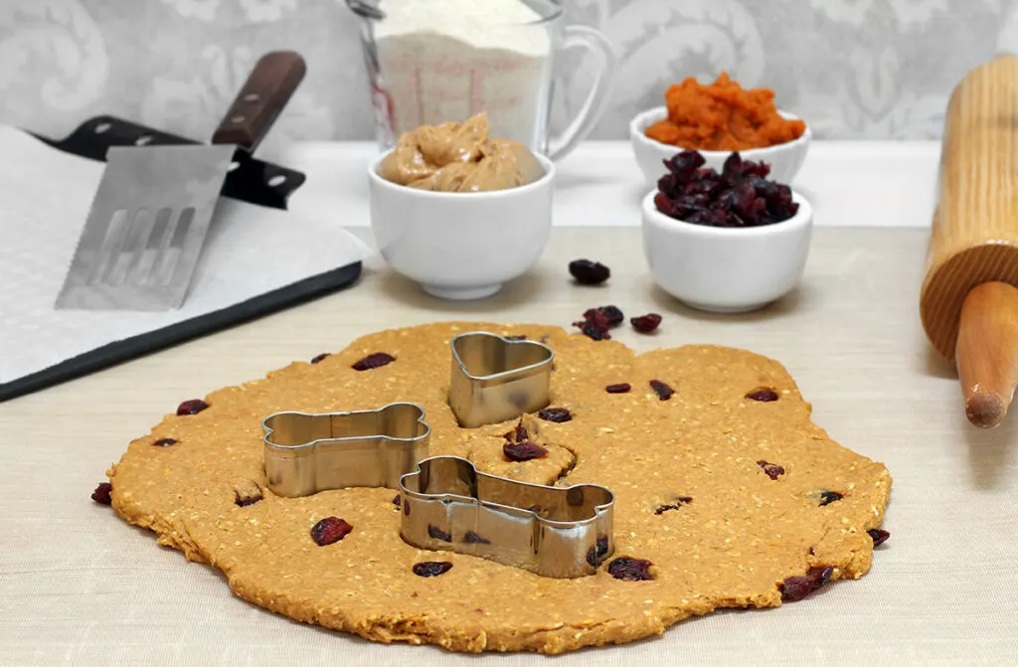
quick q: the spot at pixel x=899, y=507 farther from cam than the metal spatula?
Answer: no
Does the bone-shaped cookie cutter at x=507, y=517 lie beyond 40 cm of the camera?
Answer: yes
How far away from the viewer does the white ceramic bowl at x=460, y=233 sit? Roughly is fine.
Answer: roughly 95 cm
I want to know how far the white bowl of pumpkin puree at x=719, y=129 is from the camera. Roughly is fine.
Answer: roughly 108 cm
